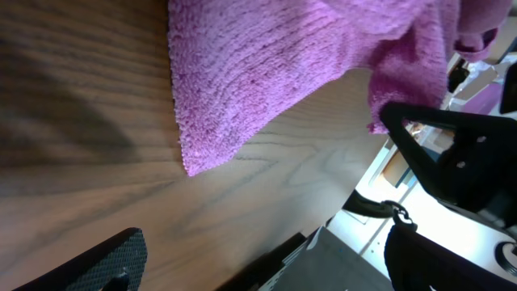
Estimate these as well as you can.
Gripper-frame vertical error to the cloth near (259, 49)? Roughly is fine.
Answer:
6 cm up
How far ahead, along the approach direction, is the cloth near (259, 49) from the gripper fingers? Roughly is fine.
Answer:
6 cm
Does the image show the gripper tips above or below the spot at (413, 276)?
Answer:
above
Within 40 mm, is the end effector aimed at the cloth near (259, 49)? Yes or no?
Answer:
no
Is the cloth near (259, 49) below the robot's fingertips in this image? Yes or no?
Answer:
no
